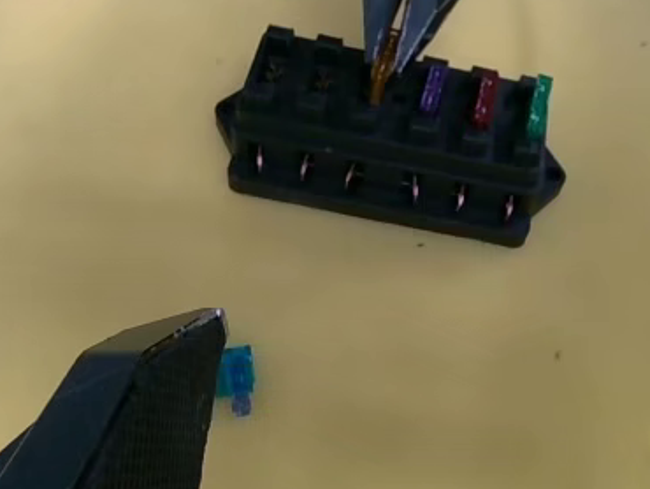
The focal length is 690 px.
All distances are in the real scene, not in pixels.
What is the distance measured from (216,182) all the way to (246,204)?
1.4cm

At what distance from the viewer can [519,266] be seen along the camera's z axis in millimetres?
217

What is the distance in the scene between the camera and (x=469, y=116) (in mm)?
204

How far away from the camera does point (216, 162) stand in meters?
0.242

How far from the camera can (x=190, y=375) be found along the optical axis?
90 millimetres

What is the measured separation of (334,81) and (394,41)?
0.025 m

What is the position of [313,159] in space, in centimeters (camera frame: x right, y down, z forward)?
(-0.3, -2.6, 21.6)

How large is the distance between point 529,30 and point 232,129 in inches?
5.23

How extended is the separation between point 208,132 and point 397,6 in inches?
3.42

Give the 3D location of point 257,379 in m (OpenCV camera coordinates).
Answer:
(-0.019, 0.038, 0.194)

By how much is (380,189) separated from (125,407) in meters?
0.156

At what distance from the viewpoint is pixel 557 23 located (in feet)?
0.905

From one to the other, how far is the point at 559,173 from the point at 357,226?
0.068m

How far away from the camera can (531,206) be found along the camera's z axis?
211 millimetres

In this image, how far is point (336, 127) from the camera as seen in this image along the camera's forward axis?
8.09 inches

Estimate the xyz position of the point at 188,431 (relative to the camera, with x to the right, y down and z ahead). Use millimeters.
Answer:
(-17, 24, 89)

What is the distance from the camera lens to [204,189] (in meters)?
0.236

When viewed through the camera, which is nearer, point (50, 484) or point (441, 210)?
point (50, 484)

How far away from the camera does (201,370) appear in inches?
3.73
